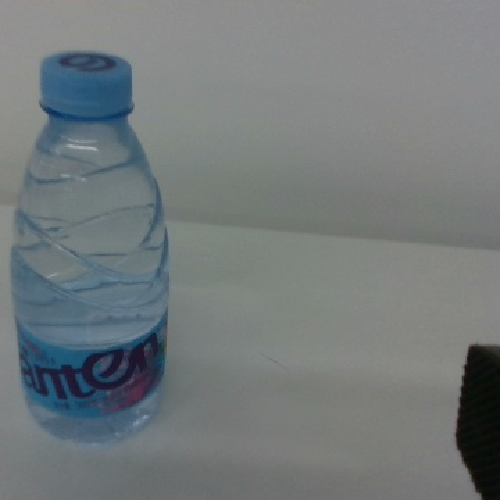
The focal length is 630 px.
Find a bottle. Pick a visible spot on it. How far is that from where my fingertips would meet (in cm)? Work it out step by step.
Where the fingertips would meet: pixel (220, 422), depth: about 11.9 cm
Bottle: pixel (88, 263), depth: about 21.8 cm
Ahead = object depth - fingertip depth = 21.8 - 11.9 = 9.9 cm
Right of the fingertips: about -4.0 cm
Down from the fingertips: about -2.9 cm
Straight-line distance = sqrt(ahead^2 + right^2 + down^2) = sqrt(9.9^2 + (-4.0)^2 + (-2.9)^2) = 11.1 cm
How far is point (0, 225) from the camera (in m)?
0.432
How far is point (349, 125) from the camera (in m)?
0.461
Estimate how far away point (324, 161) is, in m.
0.477
